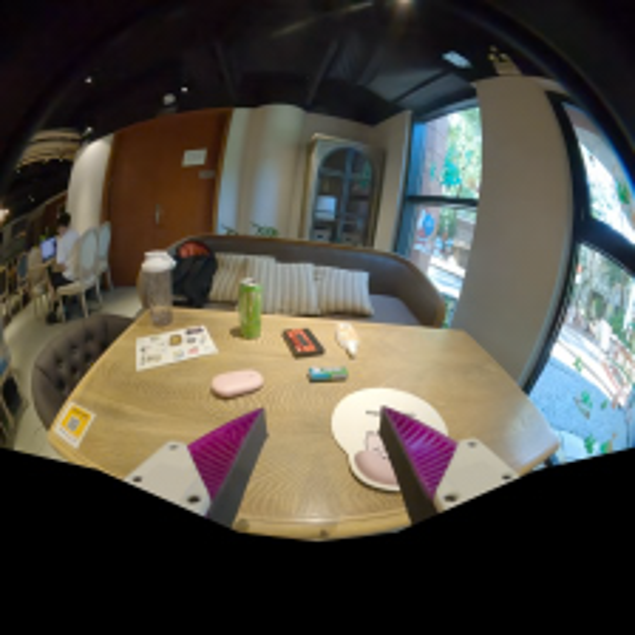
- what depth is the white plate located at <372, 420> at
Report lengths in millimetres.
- Around 421mm
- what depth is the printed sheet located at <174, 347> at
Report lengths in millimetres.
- Around 550mm
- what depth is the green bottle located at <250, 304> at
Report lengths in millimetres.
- Around 599mm
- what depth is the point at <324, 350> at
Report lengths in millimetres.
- Around 610mm
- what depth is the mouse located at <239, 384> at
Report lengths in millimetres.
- Around 450mm
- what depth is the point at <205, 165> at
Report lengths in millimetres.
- Around 2466mm
